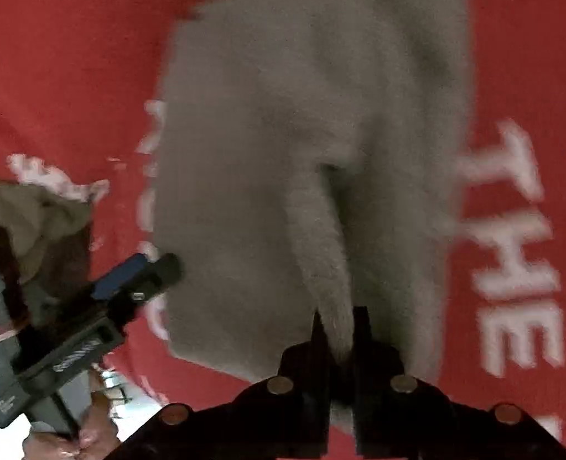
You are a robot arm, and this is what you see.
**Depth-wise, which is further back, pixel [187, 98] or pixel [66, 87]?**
Pixel [66, 87].

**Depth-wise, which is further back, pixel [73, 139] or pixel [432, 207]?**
Pixel [73, 139].

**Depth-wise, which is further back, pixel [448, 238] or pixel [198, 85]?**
Pixel [198, 85].

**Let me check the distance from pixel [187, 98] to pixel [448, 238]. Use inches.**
7.6 inches.

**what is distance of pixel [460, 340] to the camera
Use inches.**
4.9 inches.

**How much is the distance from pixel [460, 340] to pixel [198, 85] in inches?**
8.6 inches.

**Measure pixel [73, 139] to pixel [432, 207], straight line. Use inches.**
22.7 inches.

